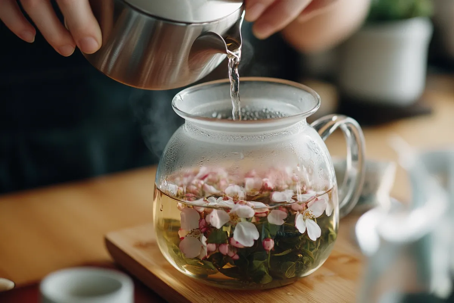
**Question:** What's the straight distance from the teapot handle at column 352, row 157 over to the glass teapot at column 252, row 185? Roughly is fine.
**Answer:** Approx. 0.10 meters.

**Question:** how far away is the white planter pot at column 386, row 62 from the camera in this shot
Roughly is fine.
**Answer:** Approx. 0.96 meters.

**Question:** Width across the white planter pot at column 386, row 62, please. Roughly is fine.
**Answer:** Approx. 0.13 meters.

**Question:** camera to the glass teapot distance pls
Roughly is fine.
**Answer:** Approx. 0.48 meters.

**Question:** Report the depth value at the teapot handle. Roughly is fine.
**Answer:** Approx. 0.55 meters.

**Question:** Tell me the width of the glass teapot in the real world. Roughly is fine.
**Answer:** Approx. 0.13 meters.

